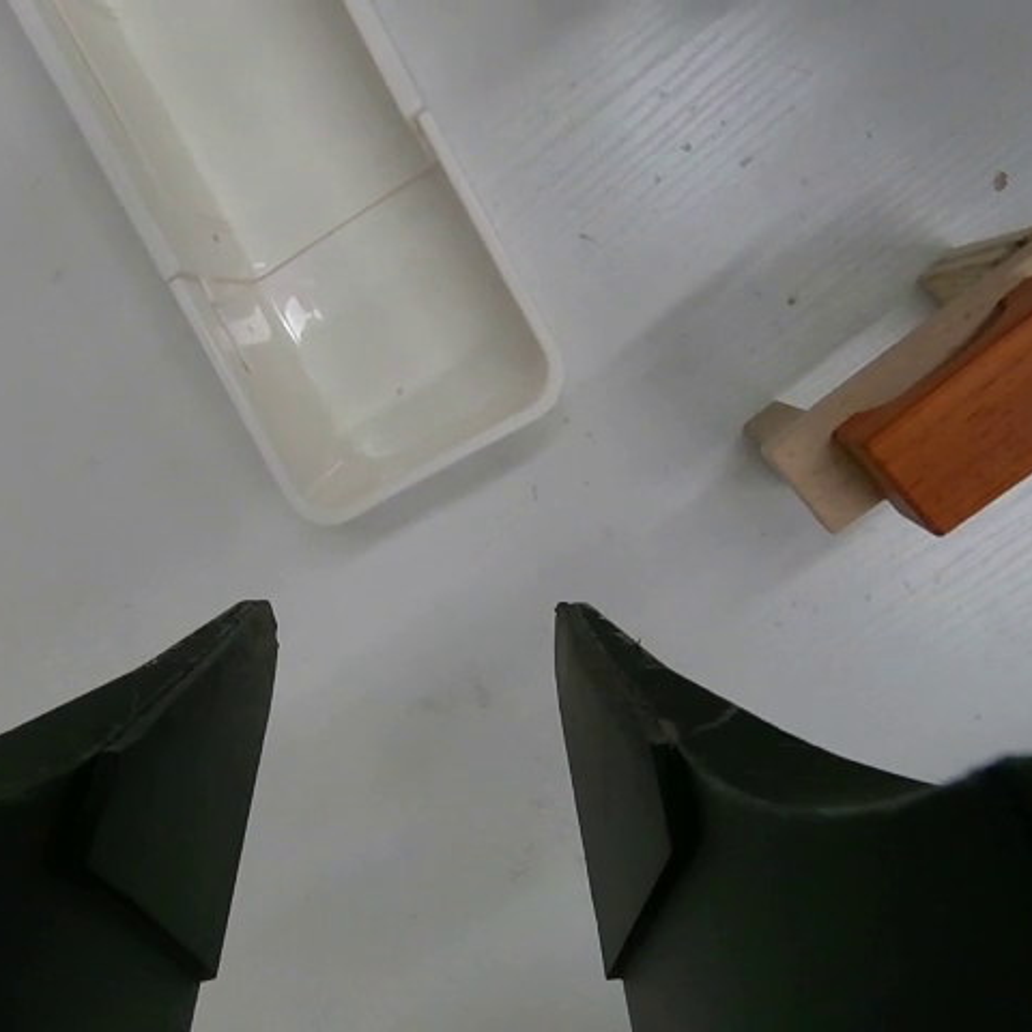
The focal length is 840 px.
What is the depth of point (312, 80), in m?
0.30
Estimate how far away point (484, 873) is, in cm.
35.5
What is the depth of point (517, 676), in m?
0.33
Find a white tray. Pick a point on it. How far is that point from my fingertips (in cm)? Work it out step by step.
Where the fingertips would meet: at (407, 619), depth ~ 14.9 cm
White tray: at (297, 198), depth ~ 30.8 cm
Ahead = object depth - fingertip depth = 30.8 - 14.9 = 15.9 cm
Right of the fingertips ~ -4.7 cm
Down from the fingertips ~ -13.7 cm
Distance = sqrt(ahead**2 + right**2 + down**2) = sqrt(15.9**2 + (-4.7)**2 + (-13.7)**2) = 21.5 cm
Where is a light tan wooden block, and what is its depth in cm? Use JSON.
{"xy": [800, 435], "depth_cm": 22.4}
